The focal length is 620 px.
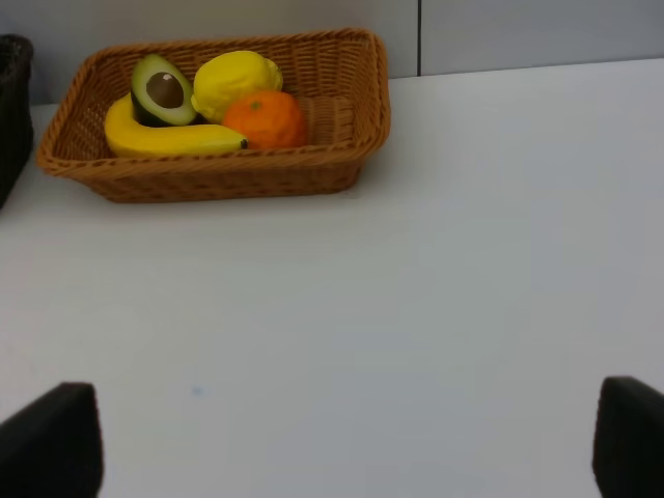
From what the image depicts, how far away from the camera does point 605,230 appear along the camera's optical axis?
1.638 ft

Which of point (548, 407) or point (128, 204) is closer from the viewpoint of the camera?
point (548, 407)

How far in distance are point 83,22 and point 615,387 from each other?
65.1cm

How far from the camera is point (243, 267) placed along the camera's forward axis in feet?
1.69

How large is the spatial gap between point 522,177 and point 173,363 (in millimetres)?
332

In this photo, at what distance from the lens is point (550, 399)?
0.41m

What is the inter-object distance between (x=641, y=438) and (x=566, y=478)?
300mm

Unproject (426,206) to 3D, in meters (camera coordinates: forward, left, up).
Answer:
(0.540, -0.083, 0.039)

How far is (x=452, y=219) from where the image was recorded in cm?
52.6

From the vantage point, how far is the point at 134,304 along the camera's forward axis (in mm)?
500

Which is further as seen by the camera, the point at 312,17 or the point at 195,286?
the point at 312,17

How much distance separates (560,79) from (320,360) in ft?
1.32

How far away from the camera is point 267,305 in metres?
0.48

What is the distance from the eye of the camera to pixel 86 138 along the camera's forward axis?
0.58 meters

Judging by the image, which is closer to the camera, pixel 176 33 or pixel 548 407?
pixel 548 407

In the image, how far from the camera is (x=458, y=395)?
41.4cm

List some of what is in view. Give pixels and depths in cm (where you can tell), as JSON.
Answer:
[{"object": "dark basket", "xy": [9, 105]}, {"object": "orange-tan basket", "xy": [218, 177], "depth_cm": 52.8}]

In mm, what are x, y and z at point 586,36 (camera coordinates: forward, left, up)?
(634, -257, 216)
